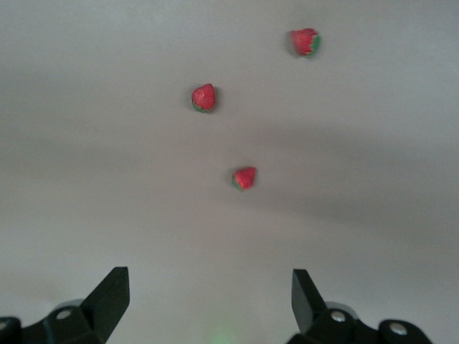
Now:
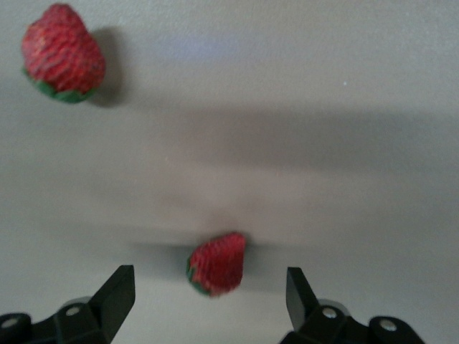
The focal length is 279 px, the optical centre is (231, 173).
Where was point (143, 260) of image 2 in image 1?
[211, 177]
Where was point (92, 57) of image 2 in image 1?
[212, 97]
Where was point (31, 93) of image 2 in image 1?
[181, 105]
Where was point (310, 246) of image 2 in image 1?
[282, 175]
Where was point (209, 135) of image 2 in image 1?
[247, 127]
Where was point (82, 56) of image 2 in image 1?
[210, 97]
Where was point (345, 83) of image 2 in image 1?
[298, 112]
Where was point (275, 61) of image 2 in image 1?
[274, 102]
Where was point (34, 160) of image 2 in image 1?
[175, 130]
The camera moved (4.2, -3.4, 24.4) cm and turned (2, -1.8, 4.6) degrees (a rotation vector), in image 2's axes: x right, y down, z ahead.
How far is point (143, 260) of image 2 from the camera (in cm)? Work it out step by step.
Match in image 1: (211, 177)
Lens distortion: small
Corrected for the turn = (211, 177) rotated by (-2, 1.8, -4.6) degrees = (221, 188)
Disparity in x = 221 - 143 = 78 px
Pixels from centre = 221 - 231 = -10 px
Depth = (focal length * move right - pixels from centre * move ahead) / disparity = (279 * 4.2 - (-10) * 24.4) / 78 = (1171.8 - (-244)) / 78 = 1415.8 / 78 = 18.2 cm
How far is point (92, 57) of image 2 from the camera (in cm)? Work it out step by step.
Match in image 1: (212, 97)
Lens distortion: small
Corrected for the turn = (212, 97) rotated by (-2, 1.8, -4.6) degrees = (215, 109)
Disparity in x = 215 - 92 = 123 px
Pixels from centre = 215 - 231 = -16 px
Depth = (focal length * move right - pixels from centre * move ahead) / disparity = (279 * 4.2 - (-16) * 24.4) / 123 = (1171.8 - (-390.4)) / 123 = 1562.2 / 123 = 12.7 cm
